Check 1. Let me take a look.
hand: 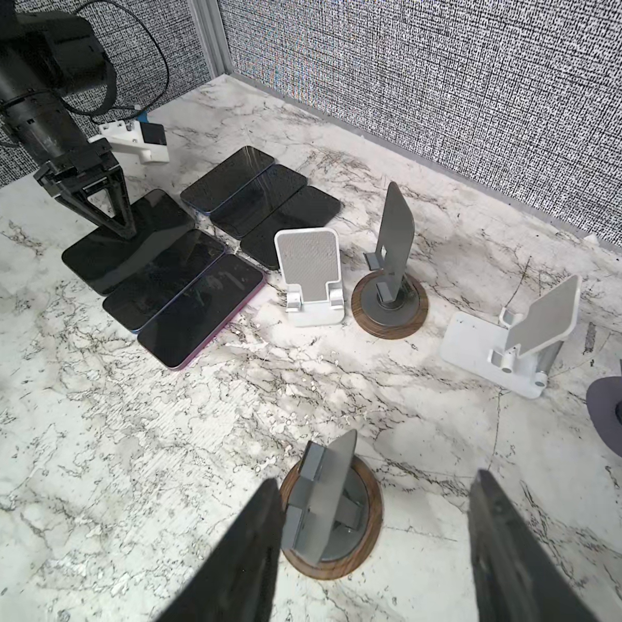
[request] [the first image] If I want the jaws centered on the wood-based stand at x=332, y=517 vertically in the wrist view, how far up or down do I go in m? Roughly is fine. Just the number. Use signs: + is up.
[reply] -0.09
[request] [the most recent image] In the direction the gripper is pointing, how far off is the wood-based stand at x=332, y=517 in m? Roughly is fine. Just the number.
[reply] 0.05
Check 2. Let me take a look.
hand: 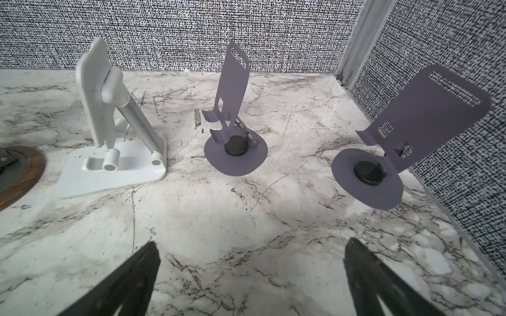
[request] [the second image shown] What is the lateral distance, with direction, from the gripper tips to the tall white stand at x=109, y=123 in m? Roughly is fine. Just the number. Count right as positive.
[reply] -0.12
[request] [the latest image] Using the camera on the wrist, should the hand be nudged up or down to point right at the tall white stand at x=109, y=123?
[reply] up
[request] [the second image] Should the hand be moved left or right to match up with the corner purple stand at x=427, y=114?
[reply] right
